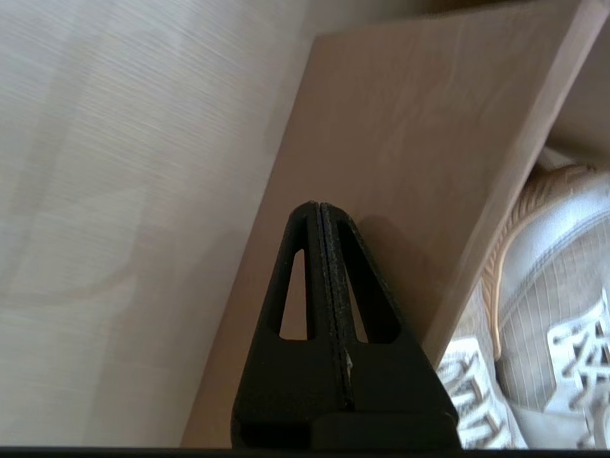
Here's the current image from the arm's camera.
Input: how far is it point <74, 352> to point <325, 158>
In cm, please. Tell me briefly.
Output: I get 14.2 cm.
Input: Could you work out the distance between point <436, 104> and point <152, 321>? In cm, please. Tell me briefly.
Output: Looks like 15.7 cm.
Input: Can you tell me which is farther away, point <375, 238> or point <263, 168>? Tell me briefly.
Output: Looks like point <263, 168>.
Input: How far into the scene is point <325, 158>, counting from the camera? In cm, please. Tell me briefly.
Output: The depth is 15.9 cm.
